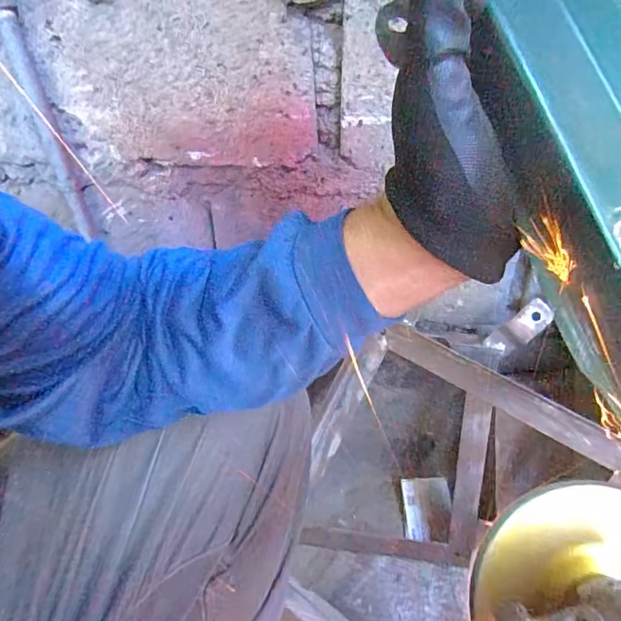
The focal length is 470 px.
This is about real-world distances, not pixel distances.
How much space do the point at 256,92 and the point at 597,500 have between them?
0.492 m

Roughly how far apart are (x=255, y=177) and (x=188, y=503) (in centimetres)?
37.6

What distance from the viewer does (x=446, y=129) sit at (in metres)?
0.182

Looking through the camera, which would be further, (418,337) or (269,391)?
(418,337)

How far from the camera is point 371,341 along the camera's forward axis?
0.637 m

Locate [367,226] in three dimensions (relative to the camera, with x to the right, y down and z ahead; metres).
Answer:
(0.030, -0.044, 0.242)

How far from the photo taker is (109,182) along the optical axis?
1.992ft

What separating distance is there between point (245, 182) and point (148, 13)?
203 mm

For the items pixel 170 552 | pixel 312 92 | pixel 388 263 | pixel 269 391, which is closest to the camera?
pixel 388 263

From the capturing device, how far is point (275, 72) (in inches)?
19.77

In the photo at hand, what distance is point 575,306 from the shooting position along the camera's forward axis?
0.200m

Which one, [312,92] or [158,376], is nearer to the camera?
[158,376]

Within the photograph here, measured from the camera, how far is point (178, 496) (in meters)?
0.373

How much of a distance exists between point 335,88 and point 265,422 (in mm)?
372

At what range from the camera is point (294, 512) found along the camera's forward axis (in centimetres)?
45.6

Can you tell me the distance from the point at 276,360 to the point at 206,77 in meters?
0.380

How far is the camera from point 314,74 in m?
0.508

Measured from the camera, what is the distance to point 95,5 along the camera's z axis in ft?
1.572

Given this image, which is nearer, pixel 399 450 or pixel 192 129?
pixel 192 129

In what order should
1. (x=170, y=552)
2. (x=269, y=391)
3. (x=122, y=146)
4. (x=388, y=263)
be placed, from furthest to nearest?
(x=122, y=146) > (x=170, y=552) > (x=269, y=391) > (x=388, y=263)

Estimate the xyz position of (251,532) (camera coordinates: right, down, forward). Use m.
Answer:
(-0.047, 0.180, 0.401)

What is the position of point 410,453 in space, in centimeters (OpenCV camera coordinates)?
(18.2, 25.8, 86.3)

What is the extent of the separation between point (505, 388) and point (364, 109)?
1.224ft
